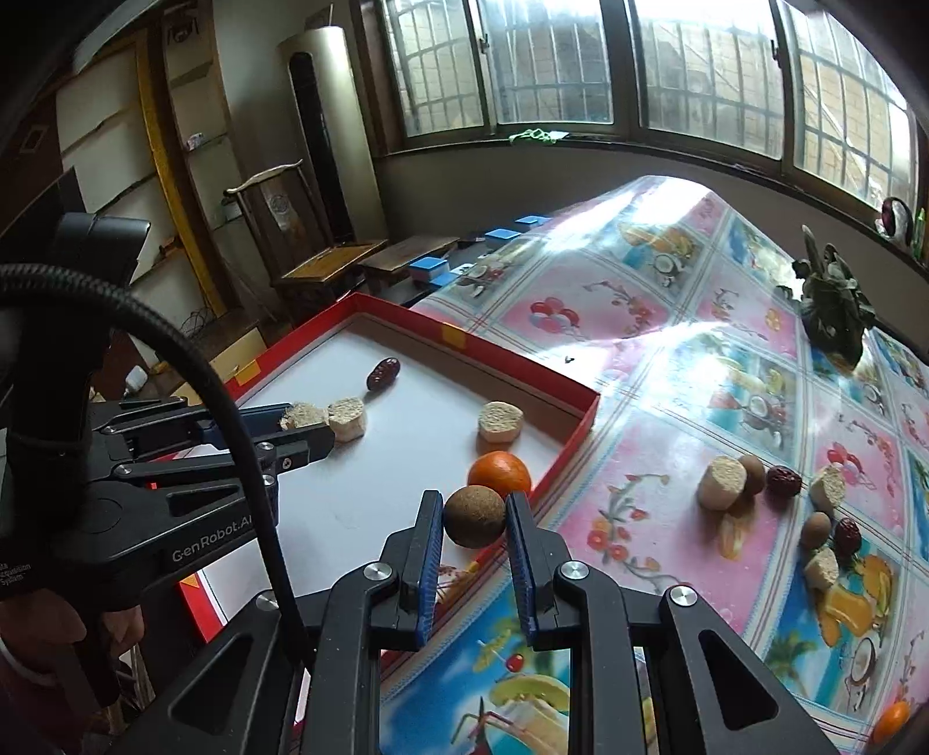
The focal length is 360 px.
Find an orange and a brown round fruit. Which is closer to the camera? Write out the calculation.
Orange: pixel (500, 471), depth ≈ 17.6 cm
Brown round fruit: pixel (475, 516), depth ≈ 11.2 cm
Comparison: 11.2 < 17.6
Closer to the camera: brown round fruit
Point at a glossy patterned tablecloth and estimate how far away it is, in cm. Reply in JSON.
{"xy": [639, 360], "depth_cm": 27.2}
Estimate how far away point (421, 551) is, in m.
0.09
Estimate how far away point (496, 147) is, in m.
1.19
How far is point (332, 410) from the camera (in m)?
0.23
